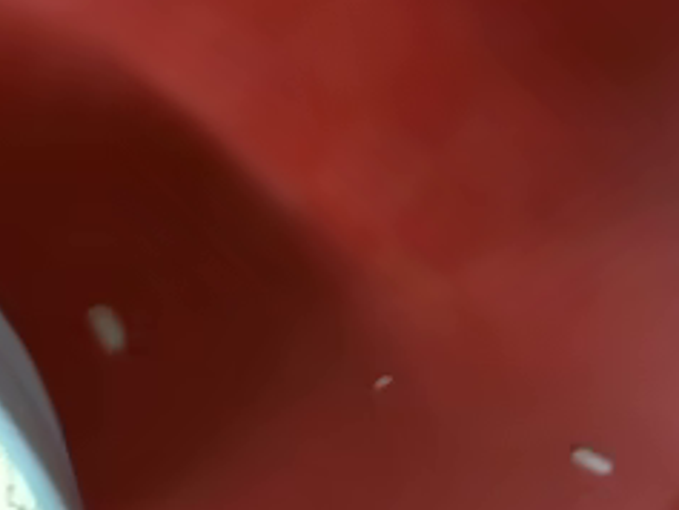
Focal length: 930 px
How far are the surface at (485, 454) and the surface at (193, 32) from each other? Use centimeters. Round it. 7 cm.
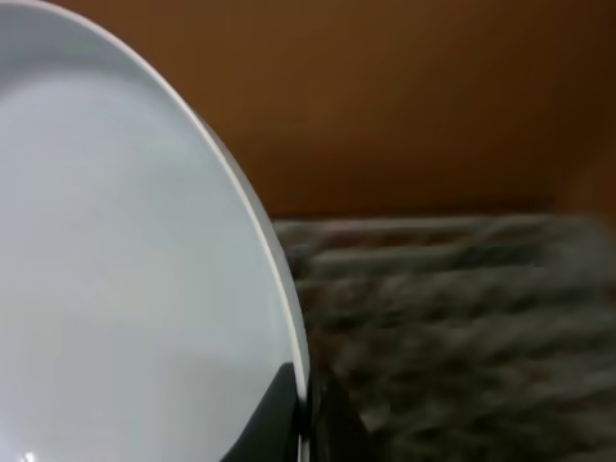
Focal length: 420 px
How far are the surface at (456, 357) and the surface at (123, 208) from each other? Use centimeters. Round it. 36 cm.
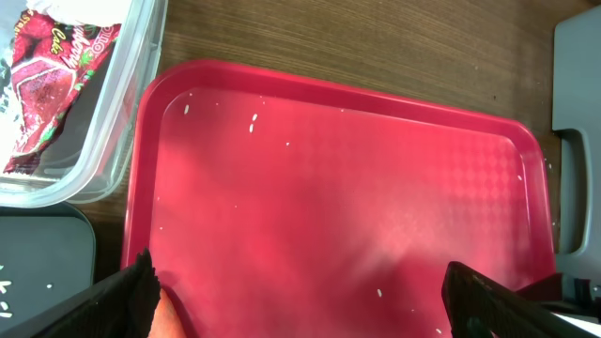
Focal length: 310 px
How far are the surface at (289, 288) and the surface at (299, 116) from each other? Use centimeters. Round it. 14 cm.
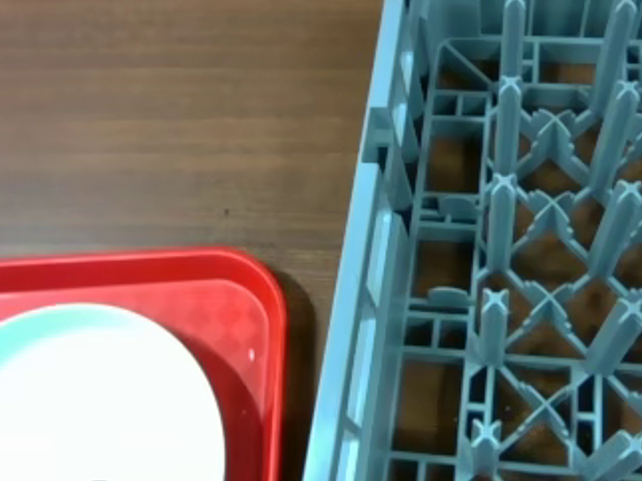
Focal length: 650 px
How far are the surface at (480, 173) and the surface at (523, 245) from each other? Use centimeters. Round it. 5 cm.
